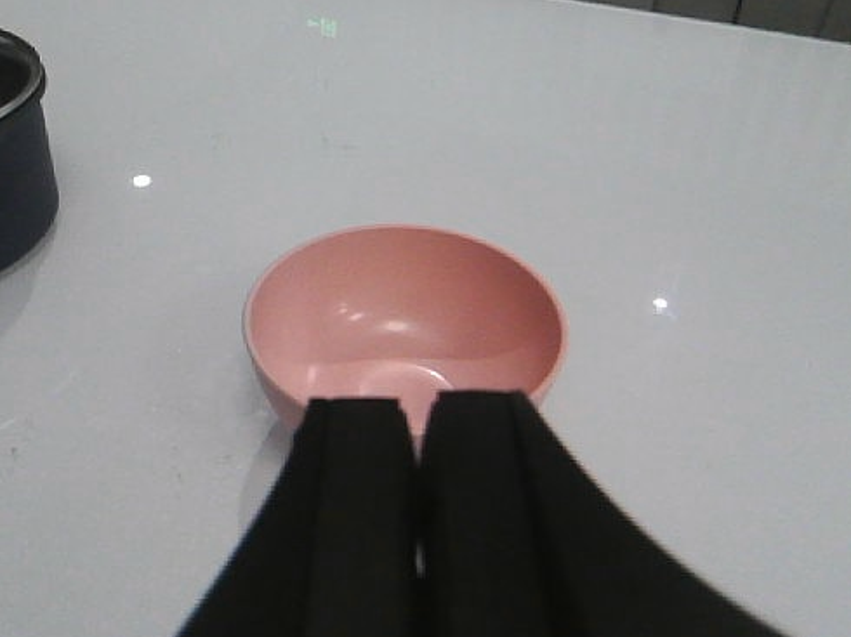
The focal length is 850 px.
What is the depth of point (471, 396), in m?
0.108
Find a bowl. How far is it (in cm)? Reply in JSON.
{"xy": [409, 315], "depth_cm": 41.8}
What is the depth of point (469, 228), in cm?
51.5
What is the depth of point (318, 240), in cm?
40.0
